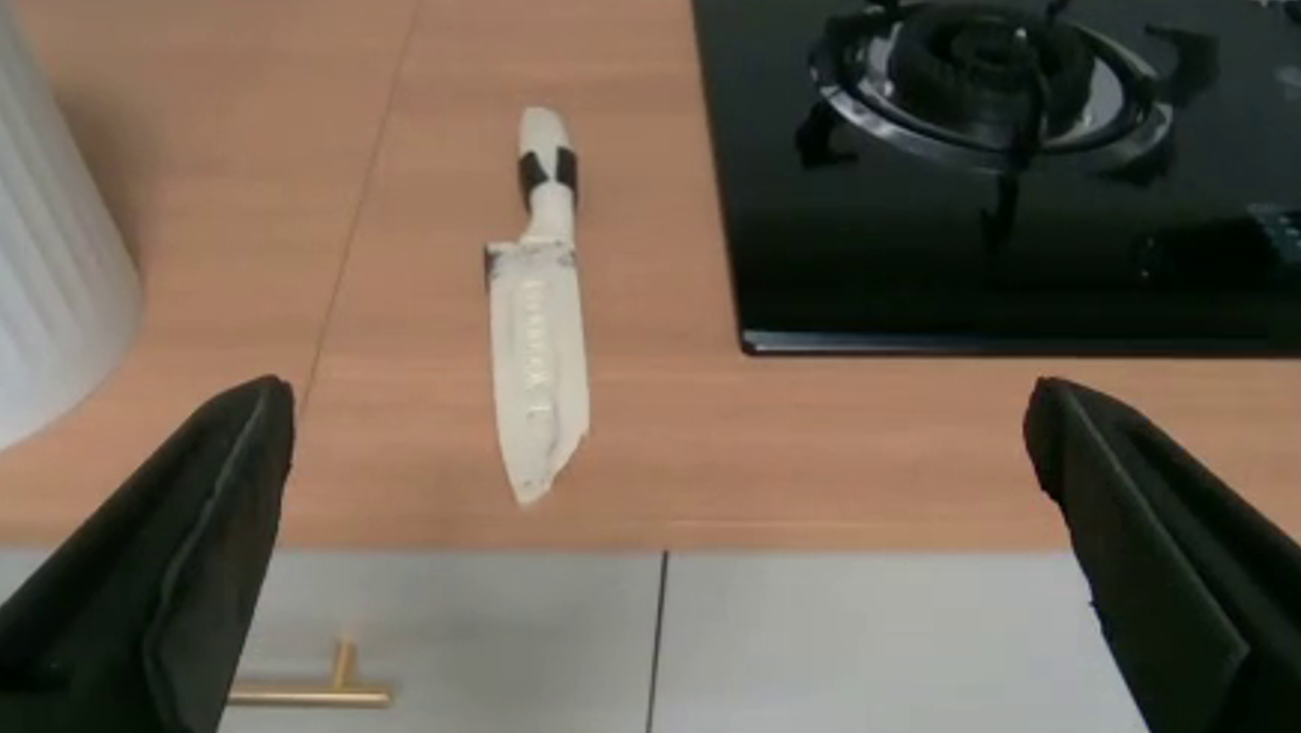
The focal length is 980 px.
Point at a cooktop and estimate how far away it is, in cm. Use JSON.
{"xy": [1048, 145], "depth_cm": 55.6}
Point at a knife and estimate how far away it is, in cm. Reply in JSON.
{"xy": [542, 387], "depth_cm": 41.5}
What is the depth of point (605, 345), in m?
0.448
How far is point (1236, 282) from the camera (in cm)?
48.0
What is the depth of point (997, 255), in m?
0.493
